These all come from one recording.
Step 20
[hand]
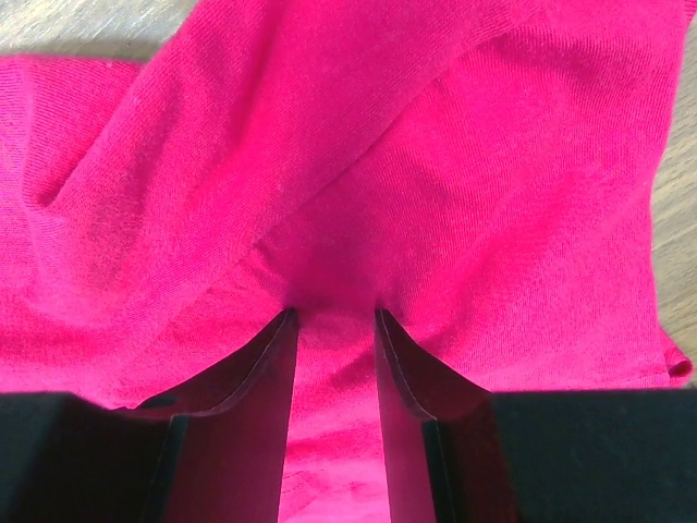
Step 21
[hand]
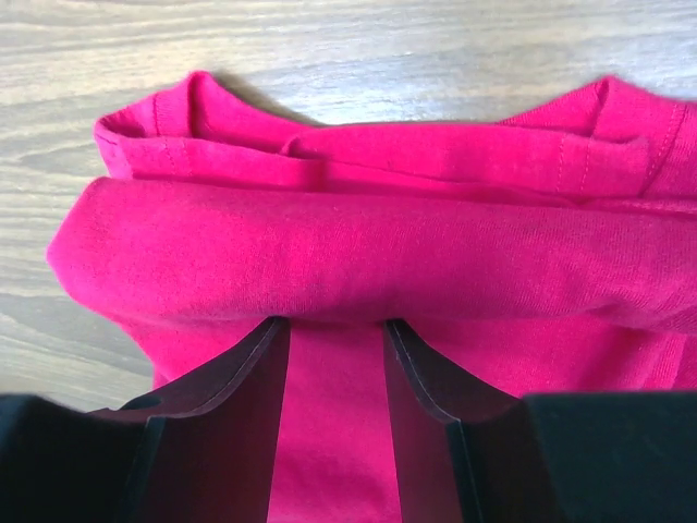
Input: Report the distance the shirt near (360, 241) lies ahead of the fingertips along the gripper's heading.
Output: 0.006 m
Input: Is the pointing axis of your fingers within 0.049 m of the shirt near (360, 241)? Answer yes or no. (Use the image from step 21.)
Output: Yes
